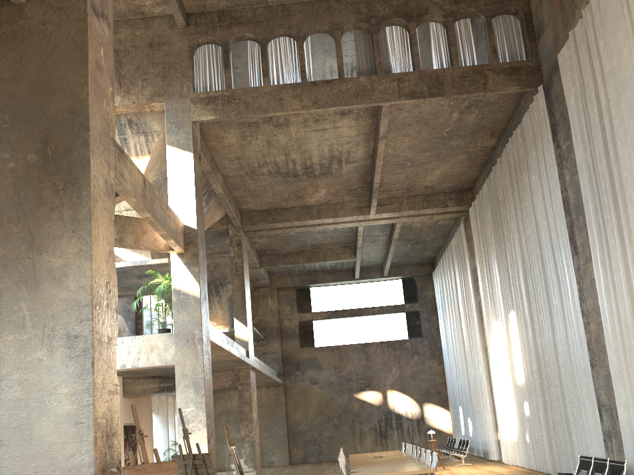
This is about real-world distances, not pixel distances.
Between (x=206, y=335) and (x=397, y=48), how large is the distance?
8.06 metres

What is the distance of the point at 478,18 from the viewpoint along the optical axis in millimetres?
14487

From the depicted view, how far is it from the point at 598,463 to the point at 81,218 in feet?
28.9

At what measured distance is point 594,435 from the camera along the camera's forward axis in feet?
36.9

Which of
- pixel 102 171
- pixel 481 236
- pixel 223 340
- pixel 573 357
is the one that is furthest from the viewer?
pixel 481 236

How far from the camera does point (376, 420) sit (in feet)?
90.1

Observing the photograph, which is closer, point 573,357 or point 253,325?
point 573,357

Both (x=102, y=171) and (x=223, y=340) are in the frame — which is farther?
(x=223, y=340)

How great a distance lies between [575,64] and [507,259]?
6.34 m

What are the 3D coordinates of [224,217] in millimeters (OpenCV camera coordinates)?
(-3262, -677, 20924)

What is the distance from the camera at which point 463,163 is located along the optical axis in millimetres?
18598

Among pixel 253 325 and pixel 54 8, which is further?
pixel 253 325

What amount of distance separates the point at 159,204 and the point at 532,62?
8930mm

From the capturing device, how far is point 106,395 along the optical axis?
18.1 feet

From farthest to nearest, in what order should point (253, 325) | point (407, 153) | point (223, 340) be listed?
point (253, 325) → point (407, 153) → point (223, 340)

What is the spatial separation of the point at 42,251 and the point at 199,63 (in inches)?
391

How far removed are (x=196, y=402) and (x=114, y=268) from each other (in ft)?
21.2

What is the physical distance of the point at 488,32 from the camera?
46.4 ft

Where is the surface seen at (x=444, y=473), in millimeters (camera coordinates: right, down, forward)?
(3895, 7130, 16916)

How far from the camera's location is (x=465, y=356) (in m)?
22.6

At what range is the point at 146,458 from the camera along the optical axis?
5.32 meters

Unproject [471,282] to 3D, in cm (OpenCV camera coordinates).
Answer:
(555, 159, 2089)

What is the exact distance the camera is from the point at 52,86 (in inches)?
246
